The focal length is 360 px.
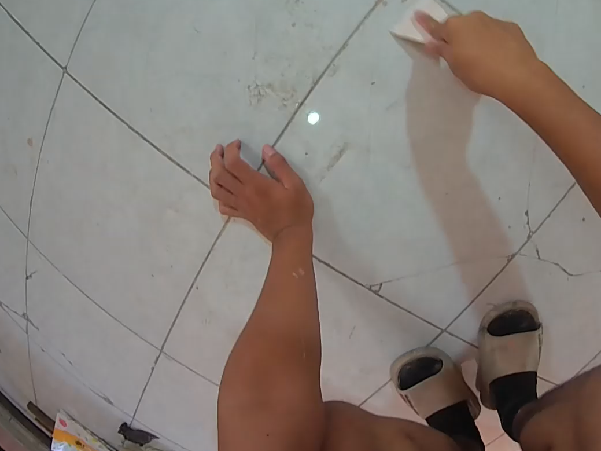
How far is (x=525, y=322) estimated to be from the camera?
0.51m

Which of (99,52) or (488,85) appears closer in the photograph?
(488,85)

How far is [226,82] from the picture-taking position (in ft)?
1.50

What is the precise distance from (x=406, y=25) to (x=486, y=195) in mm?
266

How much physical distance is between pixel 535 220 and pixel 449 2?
13.92 inches

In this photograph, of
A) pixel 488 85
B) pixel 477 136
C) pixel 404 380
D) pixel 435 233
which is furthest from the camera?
pixel 404 380

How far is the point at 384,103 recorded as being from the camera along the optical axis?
17.14 inches

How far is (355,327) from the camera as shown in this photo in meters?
0.59

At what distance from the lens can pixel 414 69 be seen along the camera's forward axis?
41.1 centimetres

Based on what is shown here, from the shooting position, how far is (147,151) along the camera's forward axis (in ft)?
1.72

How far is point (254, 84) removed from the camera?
1.476 ft

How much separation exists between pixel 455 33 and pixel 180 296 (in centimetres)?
58.8

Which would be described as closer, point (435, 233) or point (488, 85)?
point (488, 85)

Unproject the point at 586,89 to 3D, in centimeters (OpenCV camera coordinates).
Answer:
(40.8, -19.1, 36.4)

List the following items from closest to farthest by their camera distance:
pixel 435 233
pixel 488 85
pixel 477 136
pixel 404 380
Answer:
pixel 488 85 → pixel 477 136 → pixel 435 233 → pixel 404 380

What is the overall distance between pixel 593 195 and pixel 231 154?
1.374ft

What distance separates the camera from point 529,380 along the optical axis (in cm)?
51.3

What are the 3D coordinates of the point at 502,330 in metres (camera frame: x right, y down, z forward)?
(0.329, 0.190, 0.516)

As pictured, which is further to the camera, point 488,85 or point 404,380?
point 404,380

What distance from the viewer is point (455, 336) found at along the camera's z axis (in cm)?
56.9

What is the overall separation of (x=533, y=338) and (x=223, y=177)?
56.3 centimetres

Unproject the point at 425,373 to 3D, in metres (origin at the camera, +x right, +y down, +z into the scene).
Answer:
(0.209, 0.273, 0.574)

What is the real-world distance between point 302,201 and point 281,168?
0.172 feet
